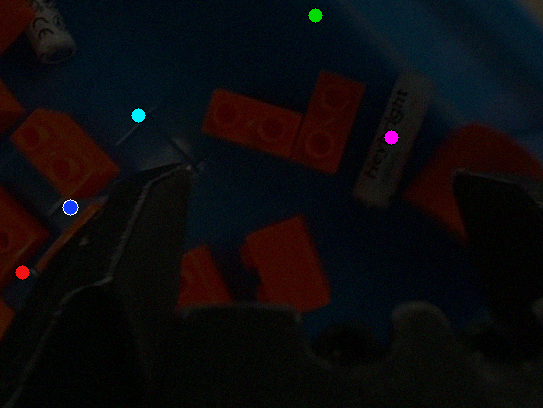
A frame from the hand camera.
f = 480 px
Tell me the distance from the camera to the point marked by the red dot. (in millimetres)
187 millimetres

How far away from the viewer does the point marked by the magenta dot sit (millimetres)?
158 millimetres

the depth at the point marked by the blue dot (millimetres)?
184 millimetres

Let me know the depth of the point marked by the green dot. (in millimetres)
168 millimetres

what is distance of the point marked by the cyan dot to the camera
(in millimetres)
181 millimetres

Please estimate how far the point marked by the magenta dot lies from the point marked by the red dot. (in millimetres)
147 millimetres

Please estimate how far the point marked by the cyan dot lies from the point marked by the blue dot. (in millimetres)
44 millimetres

